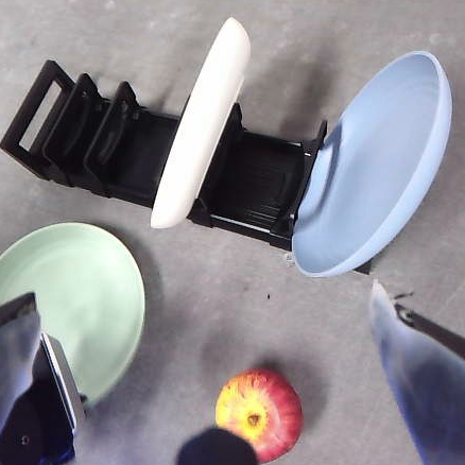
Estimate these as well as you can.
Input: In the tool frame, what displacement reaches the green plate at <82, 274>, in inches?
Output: left 5.5, down 7.0 and forward 13.7
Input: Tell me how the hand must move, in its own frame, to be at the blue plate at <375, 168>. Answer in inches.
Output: right 5.7, down 1.7 and forward 11.5
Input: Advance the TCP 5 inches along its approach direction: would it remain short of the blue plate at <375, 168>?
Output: yes
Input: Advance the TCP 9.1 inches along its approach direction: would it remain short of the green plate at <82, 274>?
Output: yes
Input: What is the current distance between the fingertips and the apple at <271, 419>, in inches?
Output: 2.2
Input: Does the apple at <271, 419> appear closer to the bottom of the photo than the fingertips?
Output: yes
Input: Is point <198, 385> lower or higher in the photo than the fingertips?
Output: lower
